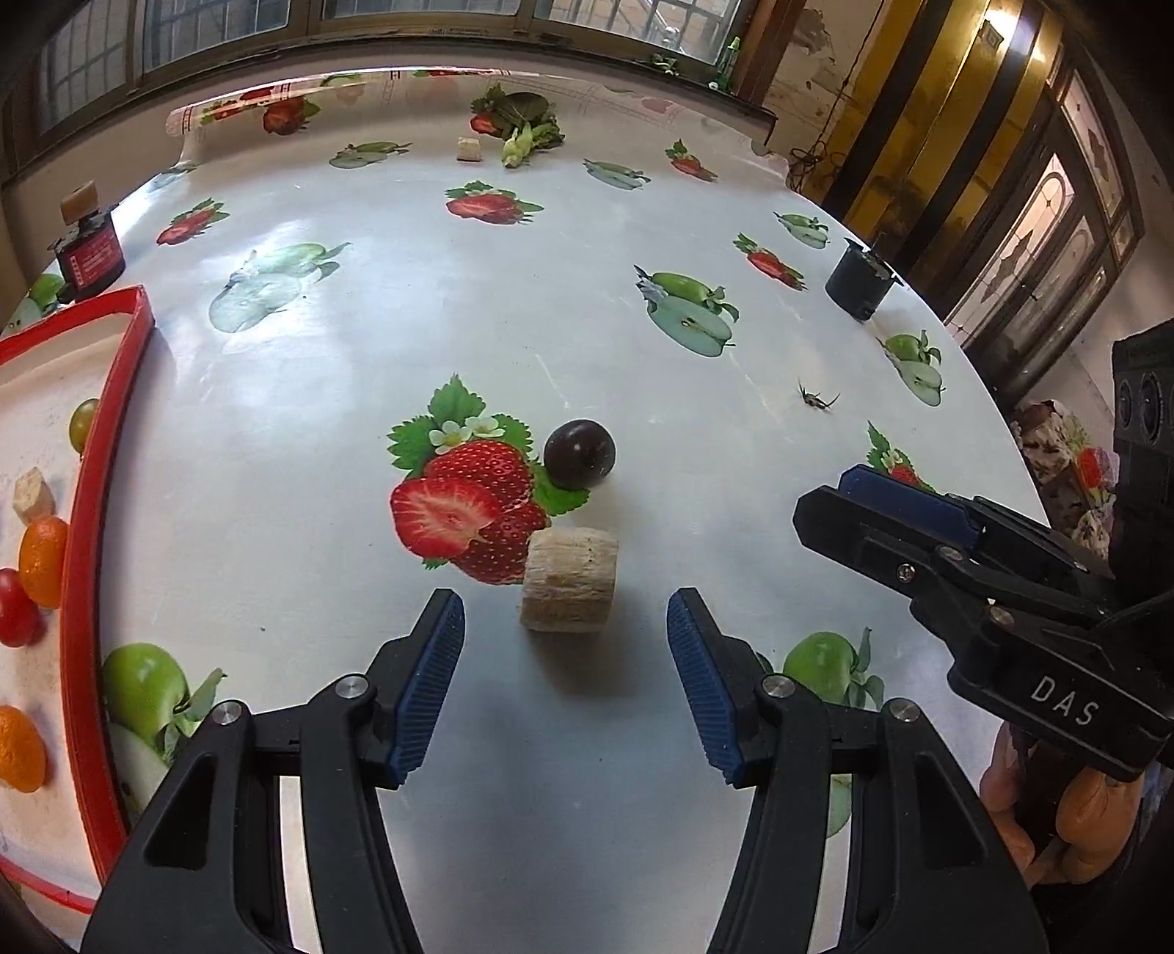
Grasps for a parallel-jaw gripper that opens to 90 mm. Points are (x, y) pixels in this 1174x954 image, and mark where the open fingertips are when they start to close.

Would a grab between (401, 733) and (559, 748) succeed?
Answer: No

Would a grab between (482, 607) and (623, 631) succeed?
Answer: Yes

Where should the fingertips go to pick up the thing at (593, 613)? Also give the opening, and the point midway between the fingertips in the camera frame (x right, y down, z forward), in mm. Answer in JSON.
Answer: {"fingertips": [[485, 583], [627, 602]], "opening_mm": 49, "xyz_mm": [-2, 37, 148]}

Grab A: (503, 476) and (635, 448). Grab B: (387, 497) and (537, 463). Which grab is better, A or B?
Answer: A

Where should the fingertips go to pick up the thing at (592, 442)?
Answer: [[542, 424], [614, 504]]

